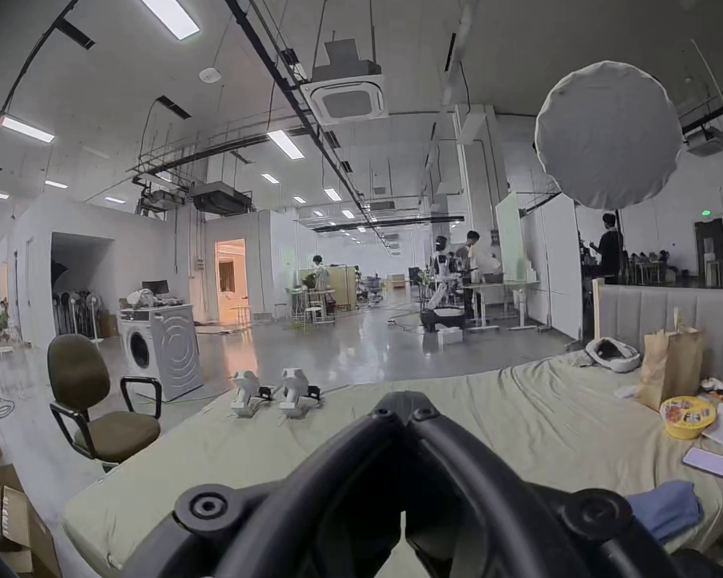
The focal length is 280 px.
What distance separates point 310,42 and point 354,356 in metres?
5.469

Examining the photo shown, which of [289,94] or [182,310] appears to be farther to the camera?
[289,94]

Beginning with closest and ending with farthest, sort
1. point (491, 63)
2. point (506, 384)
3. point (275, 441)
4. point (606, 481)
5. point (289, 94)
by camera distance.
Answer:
1. point (606, 481)
2. point (275, 441)
3. point (506, 384)
4. point (289, 94)
5. point (491, 63)

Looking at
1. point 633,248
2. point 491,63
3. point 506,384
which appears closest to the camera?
point 506,384

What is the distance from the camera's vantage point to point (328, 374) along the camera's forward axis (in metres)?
3.066

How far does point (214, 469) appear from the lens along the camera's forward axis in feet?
2.155

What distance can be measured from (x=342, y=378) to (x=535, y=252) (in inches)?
131.03

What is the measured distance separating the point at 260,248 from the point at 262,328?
2380 millimetres

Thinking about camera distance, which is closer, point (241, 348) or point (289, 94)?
point (289, 94)

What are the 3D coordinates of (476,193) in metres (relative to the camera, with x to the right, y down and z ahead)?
(2.680, -2.264, 6.040)

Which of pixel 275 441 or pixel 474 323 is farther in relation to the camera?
pixel 474 323

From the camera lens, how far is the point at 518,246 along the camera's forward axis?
393.8cm

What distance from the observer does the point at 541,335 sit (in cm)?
329.2

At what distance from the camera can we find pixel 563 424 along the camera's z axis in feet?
2.130

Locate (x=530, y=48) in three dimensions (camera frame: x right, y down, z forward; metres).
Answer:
(2.997, -4.584, 3.317)

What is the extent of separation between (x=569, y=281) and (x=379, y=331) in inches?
130.72

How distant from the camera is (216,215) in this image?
304.37 inches

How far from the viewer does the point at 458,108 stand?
5.633 meters

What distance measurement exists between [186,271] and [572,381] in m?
8.360

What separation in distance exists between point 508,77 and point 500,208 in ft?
10.485

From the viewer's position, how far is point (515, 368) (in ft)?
3.935

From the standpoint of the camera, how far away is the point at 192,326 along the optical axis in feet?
8.447

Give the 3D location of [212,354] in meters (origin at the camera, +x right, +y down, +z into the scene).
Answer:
(-2.409, 1.061, 4.132)
